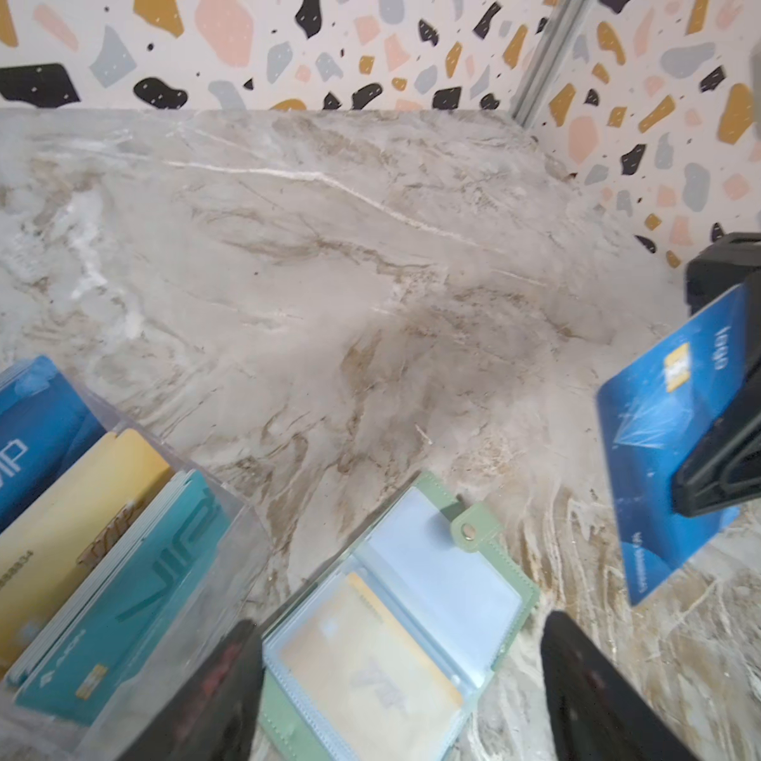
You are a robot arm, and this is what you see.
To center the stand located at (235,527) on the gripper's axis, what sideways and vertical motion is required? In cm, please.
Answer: 8.8 centimeters to the left, 7.7 centimeters down
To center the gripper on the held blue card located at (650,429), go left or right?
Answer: Right
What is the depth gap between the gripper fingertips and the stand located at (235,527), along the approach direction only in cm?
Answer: 12.2 centimeters
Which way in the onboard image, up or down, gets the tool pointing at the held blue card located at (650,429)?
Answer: Up
